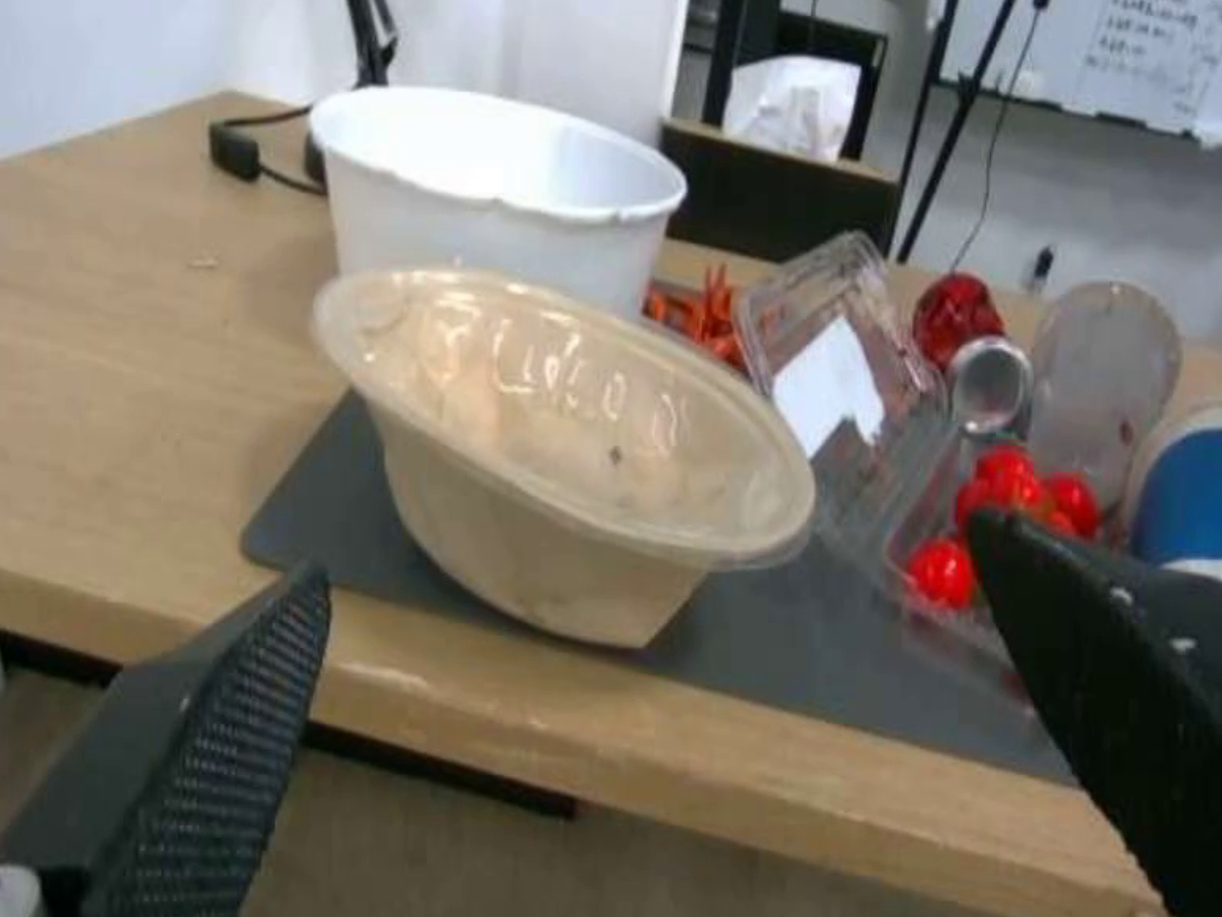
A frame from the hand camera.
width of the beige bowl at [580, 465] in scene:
14.4 centimeters
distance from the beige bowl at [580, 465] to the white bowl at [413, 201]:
12.7 centimeters
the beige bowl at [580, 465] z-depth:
33.0 centimeters
